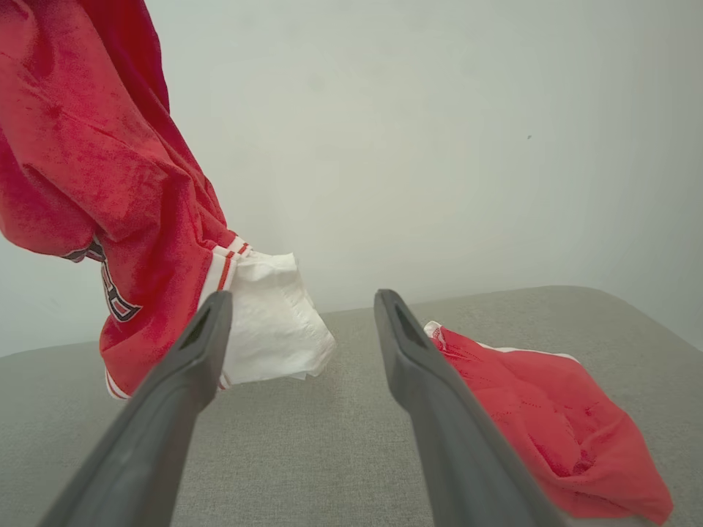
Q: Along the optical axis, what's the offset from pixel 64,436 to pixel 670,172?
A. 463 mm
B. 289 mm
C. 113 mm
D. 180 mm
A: B
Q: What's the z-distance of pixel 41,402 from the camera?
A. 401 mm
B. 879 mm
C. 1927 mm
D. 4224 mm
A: A
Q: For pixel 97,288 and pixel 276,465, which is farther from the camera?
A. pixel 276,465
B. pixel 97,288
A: B
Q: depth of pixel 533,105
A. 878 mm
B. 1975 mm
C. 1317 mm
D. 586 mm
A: D
